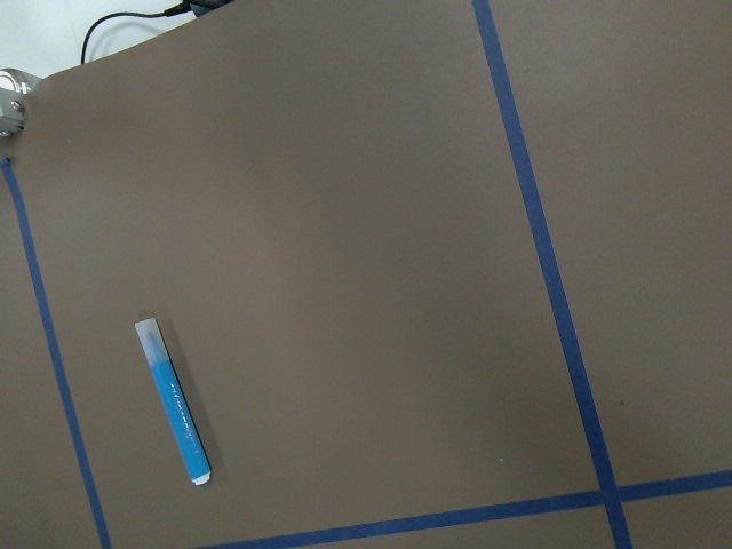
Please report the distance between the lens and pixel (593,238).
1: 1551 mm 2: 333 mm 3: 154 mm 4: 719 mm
2

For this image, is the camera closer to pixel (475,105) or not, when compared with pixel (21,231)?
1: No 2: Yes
2

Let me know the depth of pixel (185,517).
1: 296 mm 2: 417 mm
2

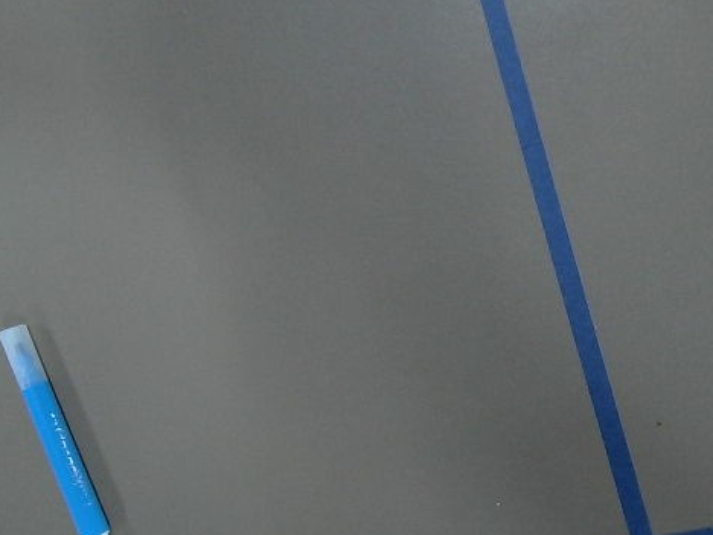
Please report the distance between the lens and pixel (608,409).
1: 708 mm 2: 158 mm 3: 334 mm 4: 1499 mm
3

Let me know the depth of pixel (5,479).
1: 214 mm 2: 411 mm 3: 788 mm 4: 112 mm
2

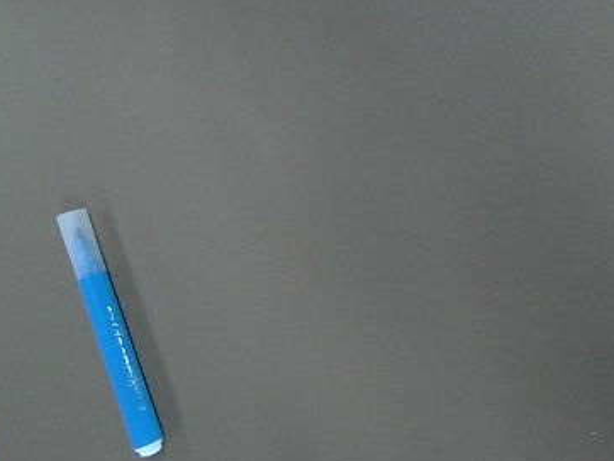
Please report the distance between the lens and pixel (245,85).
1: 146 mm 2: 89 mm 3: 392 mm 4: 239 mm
3

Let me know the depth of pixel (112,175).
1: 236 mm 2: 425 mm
2

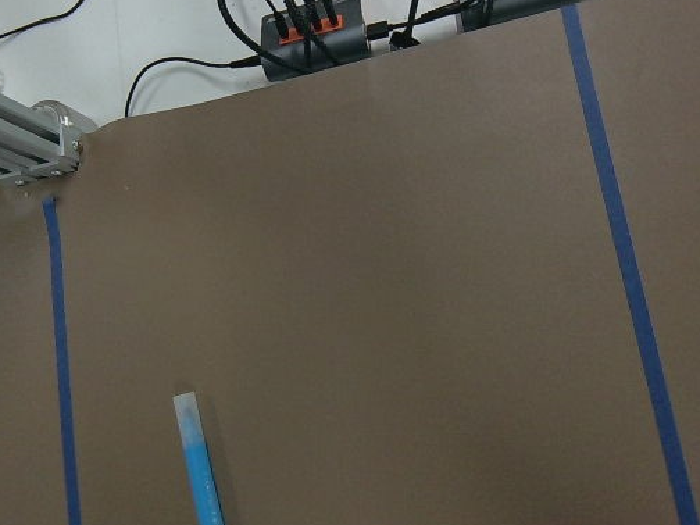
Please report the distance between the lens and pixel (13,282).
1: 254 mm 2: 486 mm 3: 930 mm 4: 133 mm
2

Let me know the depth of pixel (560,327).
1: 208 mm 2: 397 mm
2

